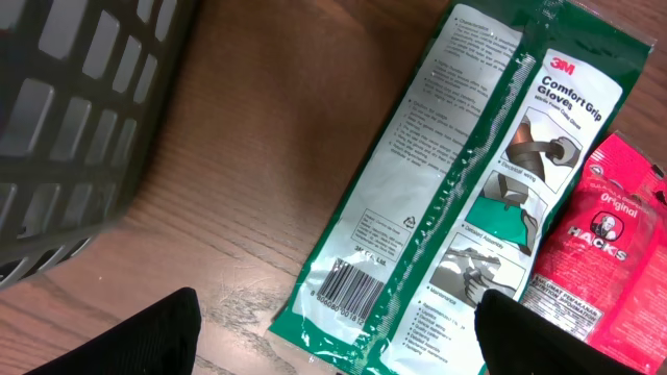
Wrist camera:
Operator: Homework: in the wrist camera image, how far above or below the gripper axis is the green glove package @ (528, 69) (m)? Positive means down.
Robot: -0.045
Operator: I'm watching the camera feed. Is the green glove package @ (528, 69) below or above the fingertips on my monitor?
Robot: above
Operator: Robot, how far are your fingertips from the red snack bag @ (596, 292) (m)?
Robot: 0.202
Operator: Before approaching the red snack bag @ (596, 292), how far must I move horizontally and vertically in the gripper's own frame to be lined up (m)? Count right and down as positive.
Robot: 0.164, 0.078
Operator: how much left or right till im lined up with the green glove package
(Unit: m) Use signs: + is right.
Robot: 0.130
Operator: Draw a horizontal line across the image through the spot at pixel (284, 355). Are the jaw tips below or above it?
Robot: above
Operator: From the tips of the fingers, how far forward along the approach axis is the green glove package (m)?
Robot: 0.168
